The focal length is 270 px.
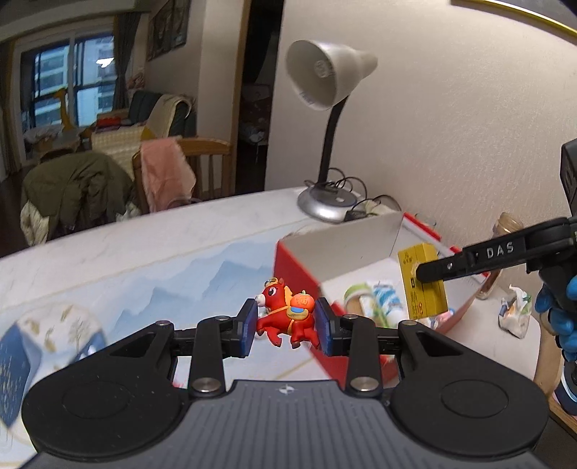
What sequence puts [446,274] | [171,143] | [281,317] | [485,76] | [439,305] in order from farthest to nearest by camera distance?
[171,143] > [485,76] > [439,305] > [446,274] > [281,317]

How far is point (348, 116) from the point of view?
821 millimetres

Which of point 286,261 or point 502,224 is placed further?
point 502,224

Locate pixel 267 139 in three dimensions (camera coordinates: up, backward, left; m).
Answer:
(1.343, -3.408, 0.241)

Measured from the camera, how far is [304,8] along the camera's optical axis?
774 millimetres

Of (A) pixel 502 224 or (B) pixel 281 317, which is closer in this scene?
(B) pixel 281 317

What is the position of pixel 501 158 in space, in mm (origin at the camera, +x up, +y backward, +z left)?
(197, -476, -522)

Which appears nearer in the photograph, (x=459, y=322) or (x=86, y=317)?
(x=86, y=317)

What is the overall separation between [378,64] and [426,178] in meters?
0.377

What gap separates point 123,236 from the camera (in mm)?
497

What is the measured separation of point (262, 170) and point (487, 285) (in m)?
2.903

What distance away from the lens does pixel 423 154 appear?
65.6cm

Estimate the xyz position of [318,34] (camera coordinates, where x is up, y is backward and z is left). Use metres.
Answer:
(0.766, -0.784, -0.121)

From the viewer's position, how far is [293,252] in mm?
378

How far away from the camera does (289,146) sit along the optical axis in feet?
3.639

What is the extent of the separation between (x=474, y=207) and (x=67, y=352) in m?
0.889

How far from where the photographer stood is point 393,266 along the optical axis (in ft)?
1.692

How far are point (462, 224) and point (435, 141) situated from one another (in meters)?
0.236

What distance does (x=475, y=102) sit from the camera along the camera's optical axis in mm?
481

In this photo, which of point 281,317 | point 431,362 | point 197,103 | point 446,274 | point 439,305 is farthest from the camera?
point 197,103

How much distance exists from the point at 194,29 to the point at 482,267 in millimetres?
2382

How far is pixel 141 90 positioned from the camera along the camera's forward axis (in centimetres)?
310.0

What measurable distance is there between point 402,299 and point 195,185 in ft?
3.386
